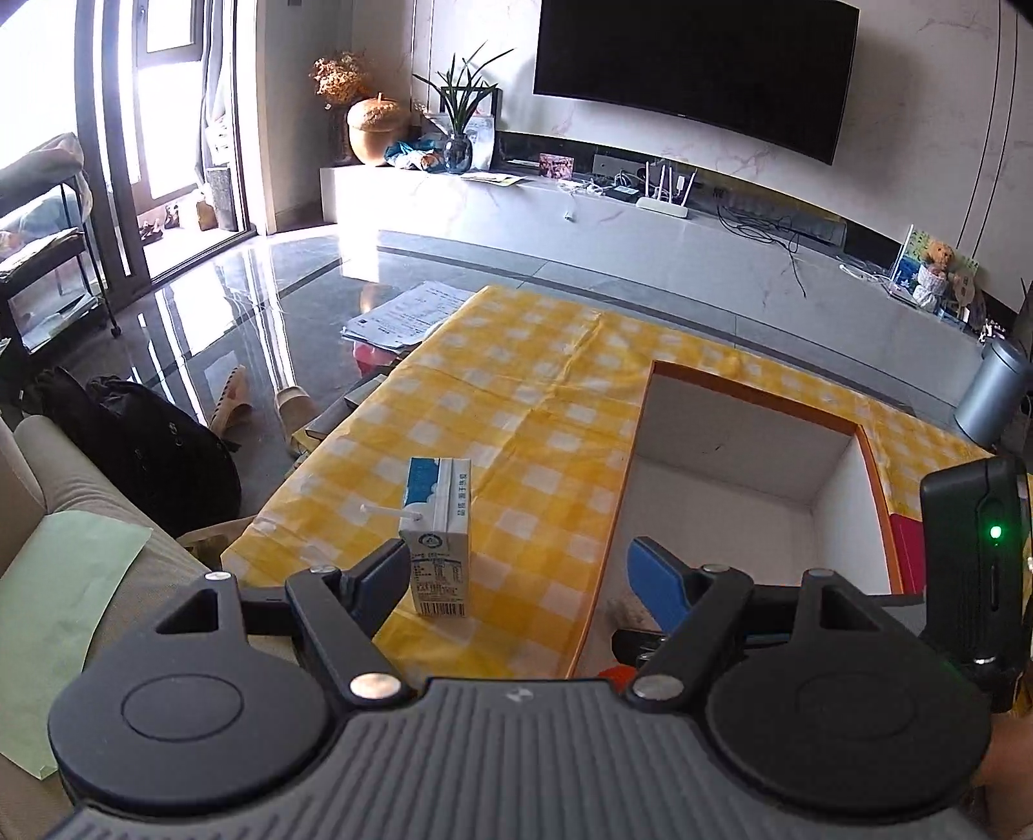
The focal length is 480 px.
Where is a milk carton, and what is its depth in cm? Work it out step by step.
Location: (436, 537)
Opposite edges: (400, 536), (468, 537)
Size in the image = sqrt((468 - 400)^2 + (537 - 536)^2) = 68 px
Actual size ≈ 4.0 cm
Depth = focal length * actual size / size in the image = 480 * 4.0 / 68 = 28.2 cm
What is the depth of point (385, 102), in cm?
175.9
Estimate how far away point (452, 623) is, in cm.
33.3
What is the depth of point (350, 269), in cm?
175.2
